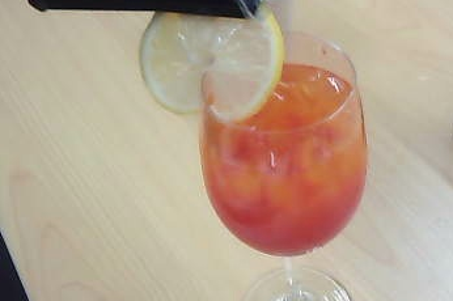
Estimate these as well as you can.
teleop here, will the lemon slice fit between the pads at 0.06 m open? Yes or no?
yes
Estimate the distance between the camera and the lemon slice. Use meters. Just the number.
0.244
Give me the longest visible dimension of the lemon slice. Use meters. Just the number.
0.059
